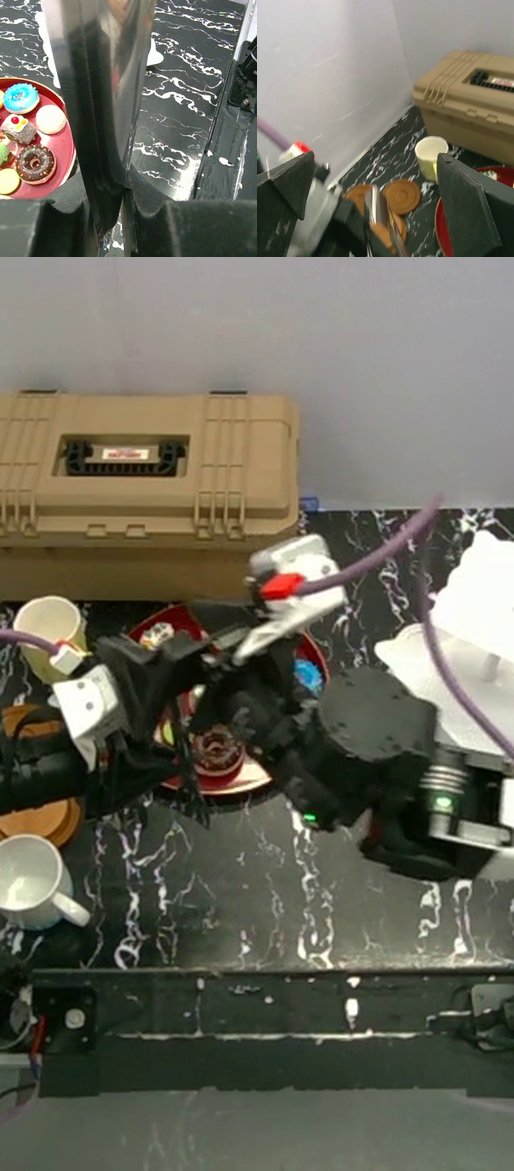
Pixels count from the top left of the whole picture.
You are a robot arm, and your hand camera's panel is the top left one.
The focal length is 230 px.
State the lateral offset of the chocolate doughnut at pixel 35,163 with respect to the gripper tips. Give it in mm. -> The arm's lateral step to align the jaws with the chocolate doughnut at pixel 35,163 is 134 mm to the left.
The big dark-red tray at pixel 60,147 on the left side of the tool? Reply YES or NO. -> YES
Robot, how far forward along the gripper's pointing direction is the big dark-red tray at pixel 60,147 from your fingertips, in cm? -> Only counting the approach direction, the big dark-red tray at pixel 60,147 is forward of the fingertip plane by 17.4 cm.
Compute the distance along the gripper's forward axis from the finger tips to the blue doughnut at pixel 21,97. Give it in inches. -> Only counting the approach direction, the blue doughnut at pixel 21,97 is forward of the fingertip plane by 10.1 in.
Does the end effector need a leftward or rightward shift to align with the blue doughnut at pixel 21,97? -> The lateral correction needed for the blue doughnut at pixel 21,97 is to the left.
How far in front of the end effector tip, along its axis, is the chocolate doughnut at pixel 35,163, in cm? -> The chocolate doughnut at pixel 35,163 lies ahead of the gripper tips, along the gripper axis, by 13.0 cm.
